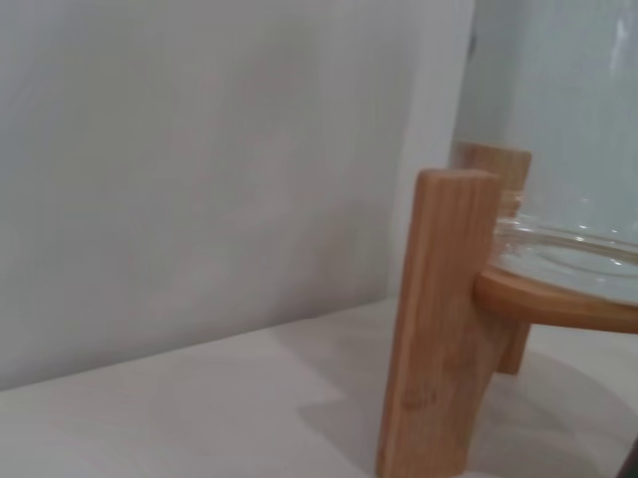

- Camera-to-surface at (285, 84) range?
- Around 38.8 centimetres.
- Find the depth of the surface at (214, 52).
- Roughly 34.9 centimetres.
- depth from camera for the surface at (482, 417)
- Depth: 34.2 centimetres.
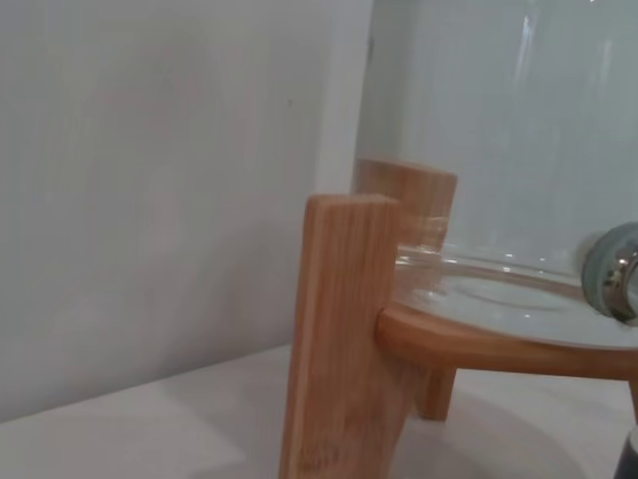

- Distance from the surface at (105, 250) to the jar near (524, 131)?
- It comes to 23.6 centimetres.
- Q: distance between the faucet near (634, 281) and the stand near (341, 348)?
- Straight line: 9.9 centimetres.
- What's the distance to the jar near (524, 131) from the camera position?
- 24.2 centimetres or so.
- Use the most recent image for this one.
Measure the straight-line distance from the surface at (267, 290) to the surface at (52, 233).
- I'd say 16.3 centimetres.
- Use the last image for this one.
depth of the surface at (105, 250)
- Its depth is about 38.0 centimetres.
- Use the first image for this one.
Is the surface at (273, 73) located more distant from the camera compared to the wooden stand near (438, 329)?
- yes
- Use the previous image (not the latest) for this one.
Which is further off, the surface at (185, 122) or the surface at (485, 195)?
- Looks like the surface at (185, 122).
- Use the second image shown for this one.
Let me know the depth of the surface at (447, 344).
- It's 24.0 centimetres away.
